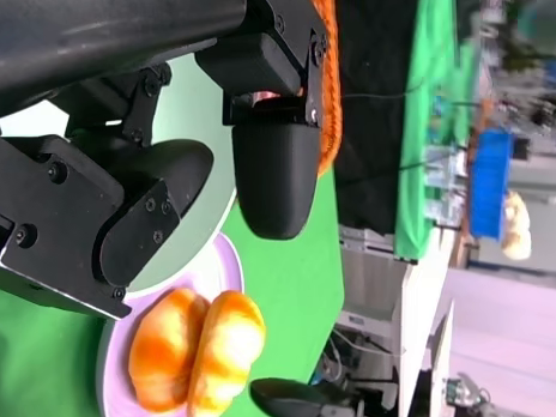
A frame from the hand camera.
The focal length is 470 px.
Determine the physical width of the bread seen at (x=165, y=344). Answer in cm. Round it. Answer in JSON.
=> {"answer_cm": 5}
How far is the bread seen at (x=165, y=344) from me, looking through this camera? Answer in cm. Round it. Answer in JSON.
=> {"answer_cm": 39}
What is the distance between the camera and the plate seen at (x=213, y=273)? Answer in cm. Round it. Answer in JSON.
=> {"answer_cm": 48}
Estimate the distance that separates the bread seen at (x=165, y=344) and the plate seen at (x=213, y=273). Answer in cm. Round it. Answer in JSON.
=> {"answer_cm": 10}
